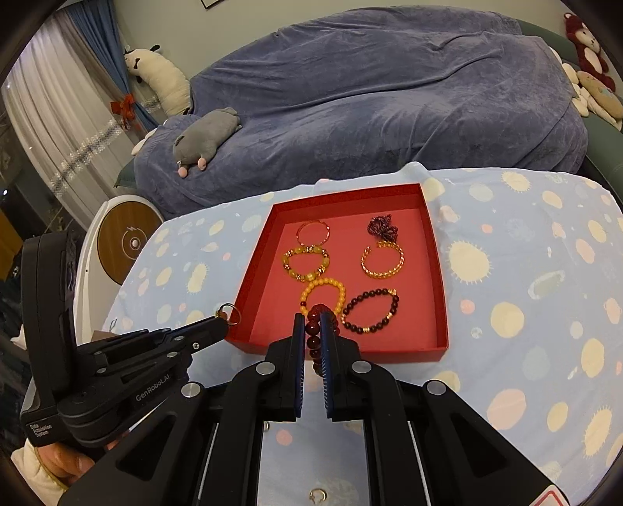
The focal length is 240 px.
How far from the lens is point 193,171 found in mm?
1014

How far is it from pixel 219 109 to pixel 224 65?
1.205 feet

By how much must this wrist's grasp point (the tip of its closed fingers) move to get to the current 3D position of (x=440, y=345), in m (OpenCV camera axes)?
(0.126, 0.046, 0.076)

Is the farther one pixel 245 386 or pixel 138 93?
pixel 138 93

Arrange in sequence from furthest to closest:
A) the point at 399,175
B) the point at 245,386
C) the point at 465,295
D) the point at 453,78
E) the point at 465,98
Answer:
the point at 453,78 → the point at 465,98 → the point at 399,175 → the point at 465,295 → the point at 245,386

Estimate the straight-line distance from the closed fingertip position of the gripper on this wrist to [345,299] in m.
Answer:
0.17

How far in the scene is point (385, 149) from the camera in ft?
2.45

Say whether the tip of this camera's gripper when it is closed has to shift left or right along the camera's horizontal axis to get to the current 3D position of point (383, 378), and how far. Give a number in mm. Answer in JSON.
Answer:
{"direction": "right", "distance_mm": 21}

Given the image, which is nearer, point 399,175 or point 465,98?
point 399,175

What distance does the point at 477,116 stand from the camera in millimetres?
586

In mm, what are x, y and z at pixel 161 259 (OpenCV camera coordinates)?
(-382, -6, 526)

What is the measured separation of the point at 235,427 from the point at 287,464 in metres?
0.23

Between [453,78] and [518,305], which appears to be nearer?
[518,305]

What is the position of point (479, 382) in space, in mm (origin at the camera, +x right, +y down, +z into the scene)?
(171, 124, 181)

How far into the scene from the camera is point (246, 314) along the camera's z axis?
306 millimetres

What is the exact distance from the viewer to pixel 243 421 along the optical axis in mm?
50

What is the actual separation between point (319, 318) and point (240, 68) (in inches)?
60.71

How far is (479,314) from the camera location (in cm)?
22.4

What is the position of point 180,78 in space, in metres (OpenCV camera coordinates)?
(-0.974, -1.349, 1.181)

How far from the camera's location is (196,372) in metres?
0.30

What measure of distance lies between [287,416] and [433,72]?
128.0 centimetres

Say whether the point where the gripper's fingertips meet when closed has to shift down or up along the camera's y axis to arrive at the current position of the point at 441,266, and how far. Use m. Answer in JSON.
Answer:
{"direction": "up", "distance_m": 0.032}

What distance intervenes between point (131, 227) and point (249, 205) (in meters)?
0.90

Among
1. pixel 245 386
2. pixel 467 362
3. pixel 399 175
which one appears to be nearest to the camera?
pixel 245 386

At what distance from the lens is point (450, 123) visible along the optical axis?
629 millimetres

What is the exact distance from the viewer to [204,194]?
3.378 feet

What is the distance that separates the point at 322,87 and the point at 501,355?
4.057ft
